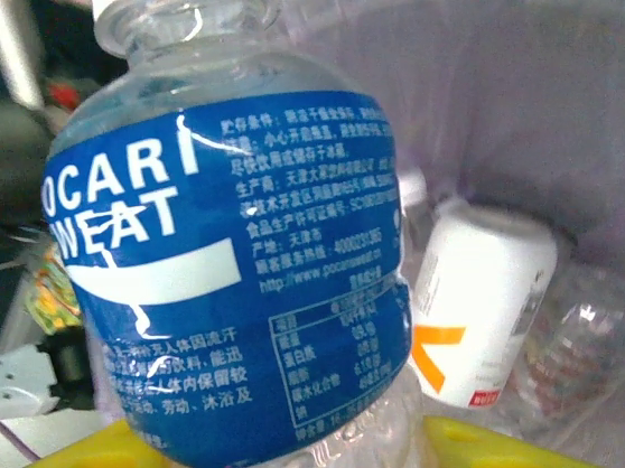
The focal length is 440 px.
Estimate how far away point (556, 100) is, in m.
0.258
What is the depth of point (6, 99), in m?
0.149
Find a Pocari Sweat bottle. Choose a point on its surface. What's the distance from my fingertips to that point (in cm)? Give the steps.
Where the fingertips would meet: at (308, 435), depth: about 9.3 cm
Pocari Sweat bottle: at (218, 190), depth: about 5.7 cm
Ahead = object depth - fingertip depth = 5.7 - 9.3 = -3.6 cm
Right of the fingertips: about -1.2 cm
Down from the fingertips: about -4.5 cm
Total distance = sqrt(ahead^2 + right^2 + down^2) = sqrt((-3.6)^2 + (-1.2)^2 + (-4.5)^2) = 5.9 cm
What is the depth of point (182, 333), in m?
0.060
